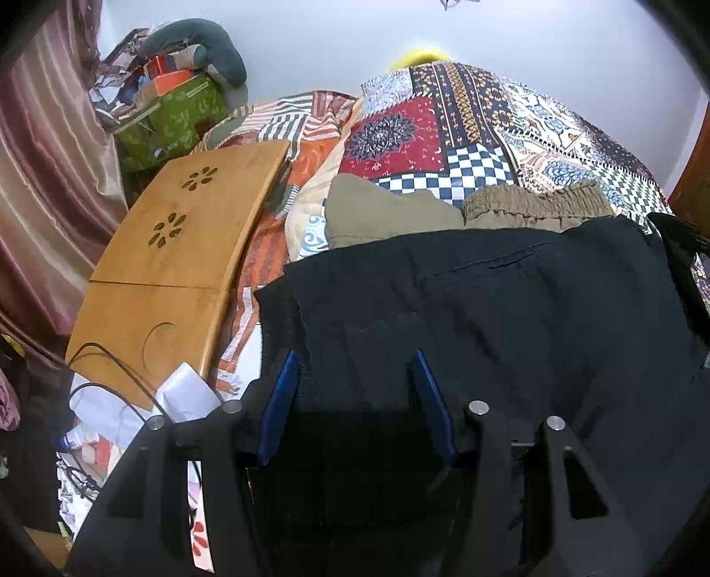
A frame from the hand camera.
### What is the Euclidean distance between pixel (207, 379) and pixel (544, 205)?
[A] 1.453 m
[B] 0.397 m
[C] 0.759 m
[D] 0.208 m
B

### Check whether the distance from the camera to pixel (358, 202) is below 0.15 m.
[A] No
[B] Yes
A

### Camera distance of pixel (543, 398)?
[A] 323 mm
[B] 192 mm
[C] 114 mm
C

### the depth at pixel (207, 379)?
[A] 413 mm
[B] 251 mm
B

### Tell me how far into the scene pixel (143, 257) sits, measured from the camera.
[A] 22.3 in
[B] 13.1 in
B

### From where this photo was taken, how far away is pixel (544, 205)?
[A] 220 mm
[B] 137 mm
A

